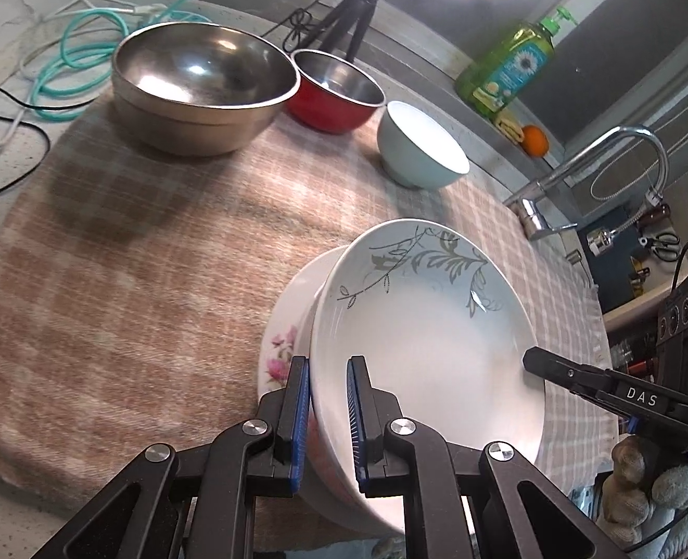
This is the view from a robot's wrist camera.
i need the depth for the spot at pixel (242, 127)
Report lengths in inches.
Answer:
Looks like 7.2 inches.
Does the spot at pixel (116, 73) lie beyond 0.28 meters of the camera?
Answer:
No.
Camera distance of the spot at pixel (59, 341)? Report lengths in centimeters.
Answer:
Around 12.4 centimeters.
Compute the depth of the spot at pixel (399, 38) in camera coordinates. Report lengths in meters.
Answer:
Maybe 0.476 meters.
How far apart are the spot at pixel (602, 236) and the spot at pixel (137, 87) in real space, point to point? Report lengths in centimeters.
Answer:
Just about 70.1 centimeters.
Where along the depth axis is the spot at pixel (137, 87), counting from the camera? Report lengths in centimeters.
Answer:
Roughly 13.1 centimeters.
